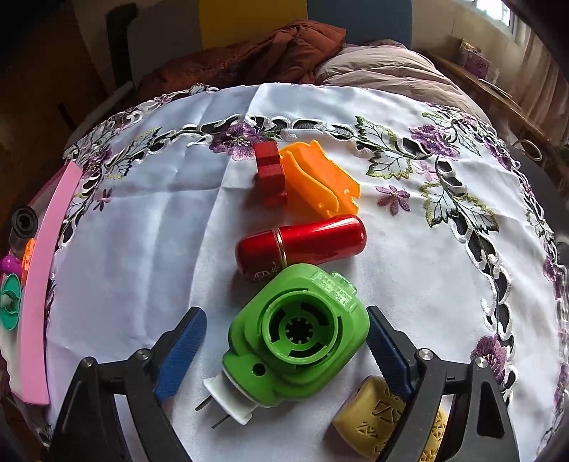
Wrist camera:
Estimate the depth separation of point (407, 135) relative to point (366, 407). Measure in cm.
11.0 centimetres

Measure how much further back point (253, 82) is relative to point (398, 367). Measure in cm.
32.0 centimetres

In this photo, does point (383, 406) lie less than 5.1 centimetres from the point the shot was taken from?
no

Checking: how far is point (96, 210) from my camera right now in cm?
15.5 centimetres

